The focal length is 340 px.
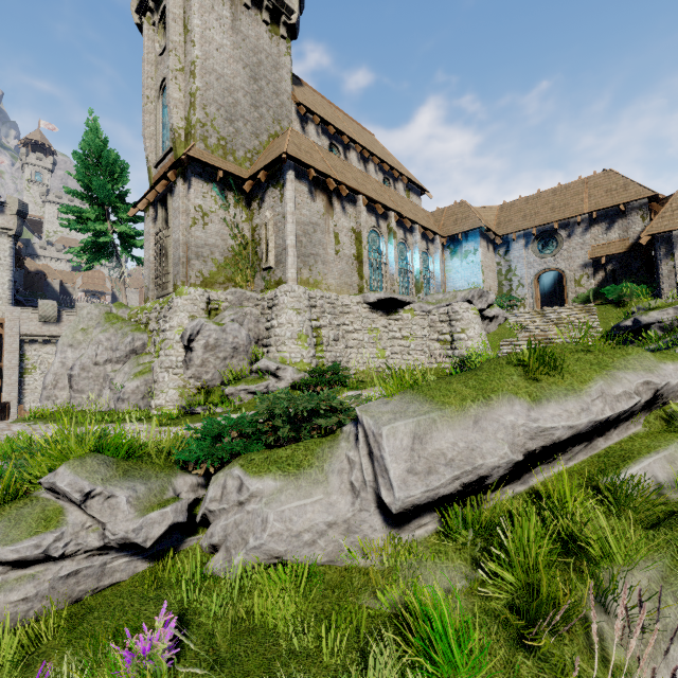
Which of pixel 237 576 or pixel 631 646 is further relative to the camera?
pixel 237 576

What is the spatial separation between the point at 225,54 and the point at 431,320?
55.0ft

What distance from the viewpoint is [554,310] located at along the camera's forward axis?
2022 cm

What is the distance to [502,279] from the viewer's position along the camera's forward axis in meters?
25.9

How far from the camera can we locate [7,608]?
4336 millimetres

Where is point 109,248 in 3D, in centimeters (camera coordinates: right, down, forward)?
(-1500, -592, 2217)

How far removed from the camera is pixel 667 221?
57.4ft

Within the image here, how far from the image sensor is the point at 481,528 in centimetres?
525

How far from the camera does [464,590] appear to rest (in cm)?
457

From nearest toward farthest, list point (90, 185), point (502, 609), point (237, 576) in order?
point (502, 609) < point (237, 576) < point (90, 185)

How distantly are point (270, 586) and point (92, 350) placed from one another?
15566 millimetres

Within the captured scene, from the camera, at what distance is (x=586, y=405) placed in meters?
5.21

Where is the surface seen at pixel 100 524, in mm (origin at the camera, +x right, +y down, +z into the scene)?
(-3485, 2712, 4945)

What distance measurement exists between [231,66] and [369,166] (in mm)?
11051

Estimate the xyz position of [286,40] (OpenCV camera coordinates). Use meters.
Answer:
(-3.09, -17.58, 19.98)

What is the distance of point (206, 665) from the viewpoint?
3.79 meters

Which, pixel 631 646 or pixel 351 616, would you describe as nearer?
pixel 631 646

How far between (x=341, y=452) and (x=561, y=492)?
11.1ft

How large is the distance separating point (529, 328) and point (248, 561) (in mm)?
19453

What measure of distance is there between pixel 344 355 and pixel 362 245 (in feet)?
21.0

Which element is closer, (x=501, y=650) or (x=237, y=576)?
(x=501, y=650)

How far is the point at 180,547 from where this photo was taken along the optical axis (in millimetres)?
5793

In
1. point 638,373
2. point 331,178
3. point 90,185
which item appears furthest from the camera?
point 90,185
